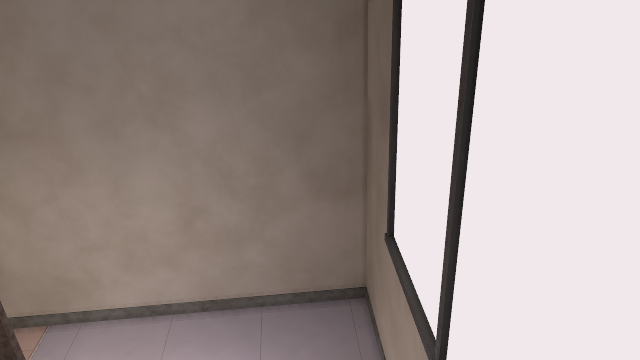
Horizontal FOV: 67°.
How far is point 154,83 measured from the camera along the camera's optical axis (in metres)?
2.57

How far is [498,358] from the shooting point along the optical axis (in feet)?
3.67

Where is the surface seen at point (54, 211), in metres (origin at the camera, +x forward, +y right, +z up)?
(2.854, -1.576, -0.187)

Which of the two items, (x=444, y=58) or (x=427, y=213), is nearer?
(x=444, y=58)

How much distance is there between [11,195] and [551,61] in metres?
2.96

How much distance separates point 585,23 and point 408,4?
3.410ft

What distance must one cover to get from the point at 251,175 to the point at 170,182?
18.75 inches

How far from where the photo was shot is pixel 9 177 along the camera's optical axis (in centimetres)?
273.6

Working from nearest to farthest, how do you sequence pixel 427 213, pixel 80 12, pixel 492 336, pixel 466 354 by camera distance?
1. pixel 492 336
2. pixel 466 354
3. pixel 427 213
4. pixel 80 12

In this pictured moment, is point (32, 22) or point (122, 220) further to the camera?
point (122, 220)

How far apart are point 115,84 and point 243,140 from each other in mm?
734

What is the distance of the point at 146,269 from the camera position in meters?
3.09

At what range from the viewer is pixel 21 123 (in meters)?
2.60

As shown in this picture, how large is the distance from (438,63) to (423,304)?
2.891 feet

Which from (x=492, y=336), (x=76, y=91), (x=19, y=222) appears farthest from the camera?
(x=19, y=222)

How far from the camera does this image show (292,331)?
121.11 inches

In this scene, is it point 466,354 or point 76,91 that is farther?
point 76,91

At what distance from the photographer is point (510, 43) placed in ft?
3.11

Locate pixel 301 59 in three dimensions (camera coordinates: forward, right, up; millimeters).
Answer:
(2579, -99, 646)

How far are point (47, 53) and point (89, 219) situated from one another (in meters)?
0.99

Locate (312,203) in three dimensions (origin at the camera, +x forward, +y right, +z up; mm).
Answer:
(2978, -46, -146)

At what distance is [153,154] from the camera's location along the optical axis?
274.8cm

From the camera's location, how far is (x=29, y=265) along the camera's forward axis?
3004 mm
